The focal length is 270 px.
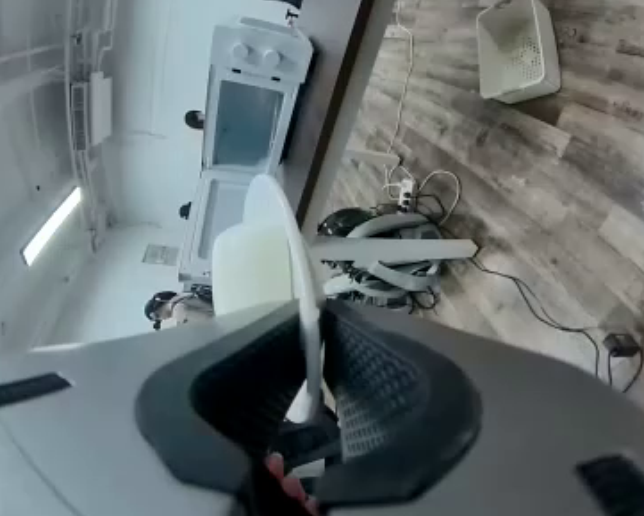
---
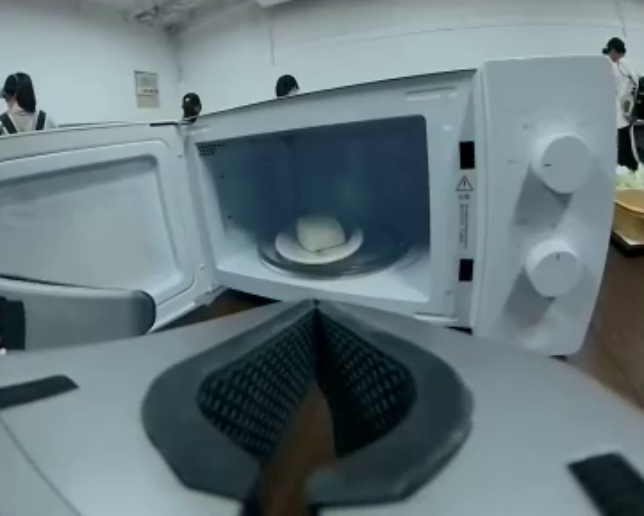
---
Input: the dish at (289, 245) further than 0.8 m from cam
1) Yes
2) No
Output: 2) No
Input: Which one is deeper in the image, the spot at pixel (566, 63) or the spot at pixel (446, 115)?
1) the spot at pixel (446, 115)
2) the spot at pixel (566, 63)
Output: 1) the spot at pixel (446, 115)
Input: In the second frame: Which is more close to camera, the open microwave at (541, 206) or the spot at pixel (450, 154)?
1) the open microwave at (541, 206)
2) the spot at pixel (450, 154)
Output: 1) the open microwave at (541, 206)
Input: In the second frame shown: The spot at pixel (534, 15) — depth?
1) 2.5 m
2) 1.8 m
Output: 2) 1.8 m
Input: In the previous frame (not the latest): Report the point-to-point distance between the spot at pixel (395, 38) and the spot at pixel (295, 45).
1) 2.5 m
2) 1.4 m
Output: 2) 1.4 m
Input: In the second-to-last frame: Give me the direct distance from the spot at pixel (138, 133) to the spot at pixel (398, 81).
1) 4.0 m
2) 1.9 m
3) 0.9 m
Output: 1) 4.0 m
